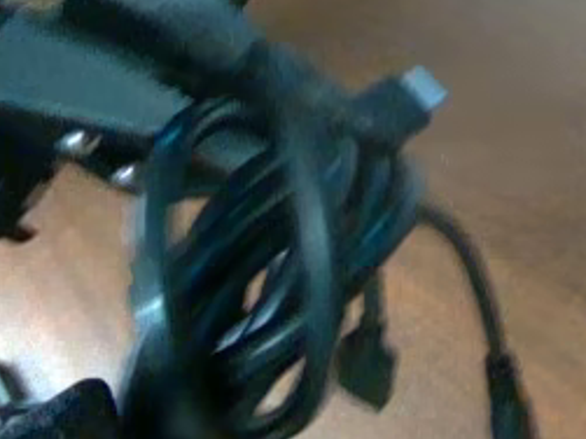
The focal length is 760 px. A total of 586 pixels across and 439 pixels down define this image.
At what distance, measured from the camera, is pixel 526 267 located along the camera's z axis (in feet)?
1.68

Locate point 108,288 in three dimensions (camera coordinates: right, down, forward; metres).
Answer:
(-0.158, 0.059, 0.706)

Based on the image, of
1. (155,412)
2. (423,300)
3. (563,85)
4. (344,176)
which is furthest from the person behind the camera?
(563,85)

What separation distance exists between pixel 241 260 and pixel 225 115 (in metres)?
0.03

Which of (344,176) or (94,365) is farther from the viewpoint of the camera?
(94,365)

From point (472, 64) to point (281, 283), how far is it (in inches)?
23.91

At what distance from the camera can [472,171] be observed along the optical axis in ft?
1.94

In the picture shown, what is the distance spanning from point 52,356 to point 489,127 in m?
0.41

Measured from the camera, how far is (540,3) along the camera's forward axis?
69.5 cm

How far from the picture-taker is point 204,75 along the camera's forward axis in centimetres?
14.7

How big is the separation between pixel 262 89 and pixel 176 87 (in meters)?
0.02

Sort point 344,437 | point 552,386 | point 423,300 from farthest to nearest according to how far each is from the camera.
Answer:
point 423,300, point 344,437, point 552,386

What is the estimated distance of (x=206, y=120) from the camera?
142 mm

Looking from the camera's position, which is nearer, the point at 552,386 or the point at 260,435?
the point at 260,435

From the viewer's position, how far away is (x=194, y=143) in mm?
140

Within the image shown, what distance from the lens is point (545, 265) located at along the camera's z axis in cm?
50.6

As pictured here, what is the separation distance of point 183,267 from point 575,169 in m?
0.48

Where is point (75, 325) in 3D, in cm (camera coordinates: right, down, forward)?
(-18.1, 8.9, 69.1)

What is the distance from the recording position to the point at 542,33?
2.179ft

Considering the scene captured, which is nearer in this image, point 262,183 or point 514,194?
point 262,183

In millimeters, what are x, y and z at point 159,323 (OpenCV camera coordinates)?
(-18, 14, 113)

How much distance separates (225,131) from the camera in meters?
0.15

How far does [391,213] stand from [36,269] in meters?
0.68
